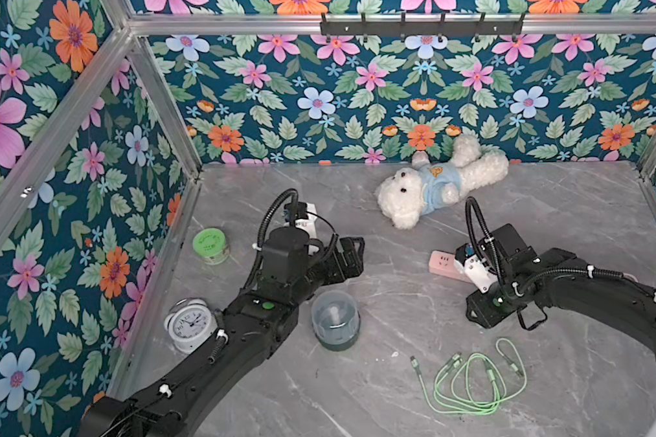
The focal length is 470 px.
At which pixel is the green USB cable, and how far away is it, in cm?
(473, 384), 87.7 cm
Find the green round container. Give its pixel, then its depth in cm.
(210, 243), 102.0 cm
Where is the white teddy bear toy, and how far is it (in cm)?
(405, 194), 106.2 cm
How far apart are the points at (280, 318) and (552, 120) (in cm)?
84.5
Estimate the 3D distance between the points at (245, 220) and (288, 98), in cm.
30.7
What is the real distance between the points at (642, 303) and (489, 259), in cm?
26.8
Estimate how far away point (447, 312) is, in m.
0.976
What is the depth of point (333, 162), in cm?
125.6
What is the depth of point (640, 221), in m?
1.125
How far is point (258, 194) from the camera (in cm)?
118.6
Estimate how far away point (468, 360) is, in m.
0.901
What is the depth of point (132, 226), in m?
1.019
